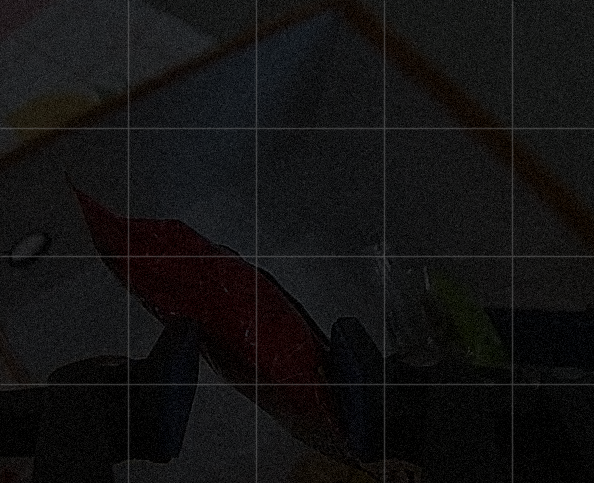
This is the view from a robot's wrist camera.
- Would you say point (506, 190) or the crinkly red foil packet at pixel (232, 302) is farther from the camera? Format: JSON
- {"estimate": "point (506, 190)"}
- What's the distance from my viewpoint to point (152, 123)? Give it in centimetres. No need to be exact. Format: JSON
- {"estimate_cm": 28}
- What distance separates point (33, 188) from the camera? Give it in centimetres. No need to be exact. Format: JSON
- {"estimate_cm": 25}
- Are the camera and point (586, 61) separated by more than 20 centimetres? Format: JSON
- {"estimate": true}
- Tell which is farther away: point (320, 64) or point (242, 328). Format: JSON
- {"estimate": "point (320, 64)"}
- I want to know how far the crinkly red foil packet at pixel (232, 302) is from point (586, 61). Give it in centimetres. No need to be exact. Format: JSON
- {"estimate_cm": 43}
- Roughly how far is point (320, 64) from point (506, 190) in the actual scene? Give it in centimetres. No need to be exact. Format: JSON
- {"estimate_cm": 11}
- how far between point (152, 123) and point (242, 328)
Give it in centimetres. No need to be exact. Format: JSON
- {"estimate_cm": 16}
